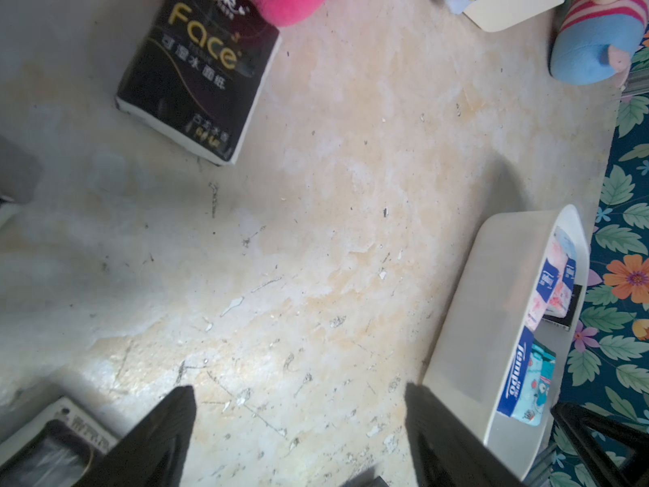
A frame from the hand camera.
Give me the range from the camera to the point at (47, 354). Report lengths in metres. approx. 0.103 m
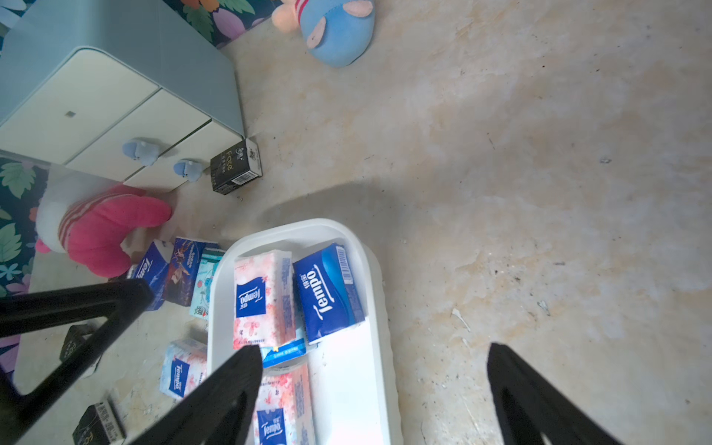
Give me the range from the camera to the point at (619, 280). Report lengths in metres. approx. 0.185 m
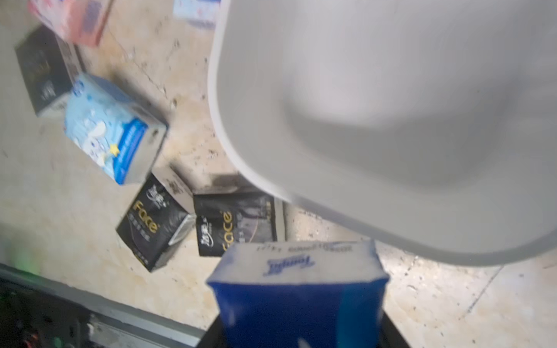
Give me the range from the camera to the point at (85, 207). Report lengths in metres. approx. 0.258 m
